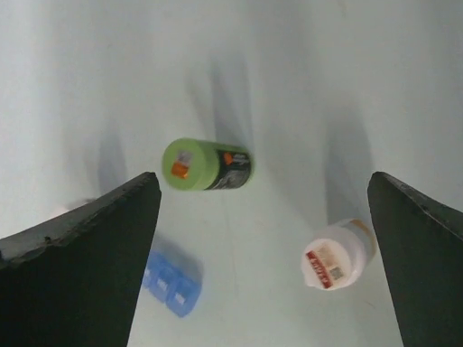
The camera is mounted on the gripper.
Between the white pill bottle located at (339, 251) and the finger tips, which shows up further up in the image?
The finger tips.
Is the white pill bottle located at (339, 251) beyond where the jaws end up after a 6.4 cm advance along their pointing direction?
No.
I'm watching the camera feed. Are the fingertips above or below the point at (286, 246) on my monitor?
Above.
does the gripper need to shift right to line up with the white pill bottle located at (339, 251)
Yes.
